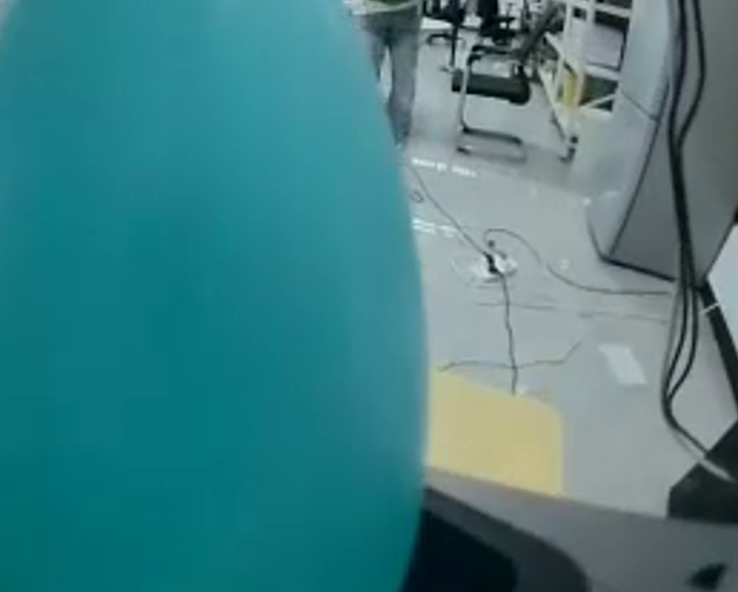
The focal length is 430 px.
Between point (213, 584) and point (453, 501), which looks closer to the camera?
point (213, 584)

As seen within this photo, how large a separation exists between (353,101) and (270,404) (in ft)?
0.153

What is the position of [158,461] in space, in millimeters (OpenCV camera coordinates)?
(-25, 22, 49)

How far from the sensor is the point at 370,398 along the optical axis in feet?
0.219

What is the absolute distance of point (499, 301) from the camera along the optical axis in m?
1.837

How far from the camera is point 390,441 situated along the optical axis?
0.072m

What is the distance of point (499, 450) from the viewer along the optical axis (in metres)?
0.428

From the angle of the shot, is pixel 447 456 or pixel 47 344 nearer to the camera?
pixel 47 344

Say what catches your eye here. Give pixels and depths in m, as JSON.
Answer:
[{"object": "bottle", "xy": [178, 273], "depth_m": 0.049}]

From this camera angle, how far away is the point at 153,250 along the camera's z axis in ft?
0.154

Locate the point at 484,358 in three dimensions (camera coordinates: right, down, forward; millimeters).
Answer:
(397, 211, 1585)

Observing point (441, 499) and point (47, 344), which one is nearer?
point (47, 344)

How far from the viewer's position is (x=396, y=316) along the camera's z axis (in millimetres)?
71

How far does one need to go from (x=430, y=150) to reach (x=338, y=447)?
119.00 inches

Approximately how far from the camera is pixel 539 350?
1656 mm

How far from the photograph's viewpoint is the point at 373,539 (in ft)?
0.238

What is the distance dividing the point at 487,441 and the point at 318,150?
423mm

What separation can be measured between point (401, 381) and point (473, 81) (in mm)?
3018
